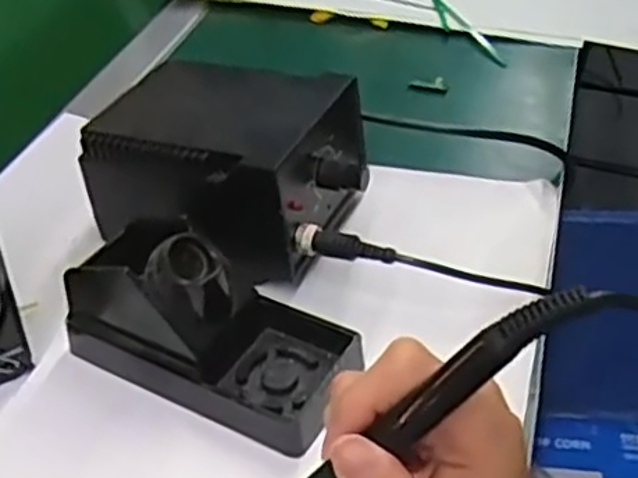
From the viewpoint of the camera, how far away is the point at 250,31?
2.509ft

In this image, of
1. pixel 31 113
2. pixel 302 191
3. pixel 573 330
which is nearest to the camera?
pixel 302 191

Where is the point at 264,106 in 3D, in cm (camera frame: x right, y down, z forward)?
(-3.2, -7.8, 49.3)

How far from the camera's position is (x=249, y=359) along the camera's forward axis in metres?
0.447

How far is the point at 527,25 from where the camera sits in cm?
113.1

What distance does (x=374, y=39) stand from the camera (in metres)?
0.752

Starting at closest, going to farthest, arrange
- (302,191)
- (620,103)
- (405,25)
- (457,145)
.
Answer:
(302,191), (457,145), (405,25), (620,103)

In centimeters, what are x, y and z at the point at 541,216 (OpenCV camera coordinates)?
(14.5, -1.5, 54.8)

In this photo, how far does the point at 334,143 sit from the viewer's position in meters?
0.508

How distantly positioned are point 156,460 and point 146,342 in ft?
0.203

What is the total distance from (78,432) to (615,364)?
2.112 ft

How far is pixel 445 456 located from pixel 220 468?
0.153 meters

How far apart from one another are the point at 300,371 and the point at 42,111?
0.733 metres

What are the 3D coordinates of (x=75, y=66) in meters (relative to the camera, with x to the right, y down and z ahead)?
(-0.313, -0.223, 1.088)

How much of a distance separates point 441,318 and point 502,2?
2.371 feet

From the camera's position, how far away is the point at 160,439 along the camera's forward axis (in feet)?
1.398

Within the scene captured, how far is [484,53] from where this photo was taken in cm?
73.5

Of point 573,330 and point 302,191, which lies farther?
point 573,330

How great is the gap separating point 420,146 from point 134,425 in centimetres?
27.3

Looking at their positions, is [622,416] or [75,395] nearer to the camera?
[75,395]

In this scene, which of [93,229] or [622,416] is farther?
[622,416]

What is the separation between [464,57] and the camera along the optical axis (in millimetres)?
733

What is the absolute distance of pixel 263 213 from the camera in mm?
476
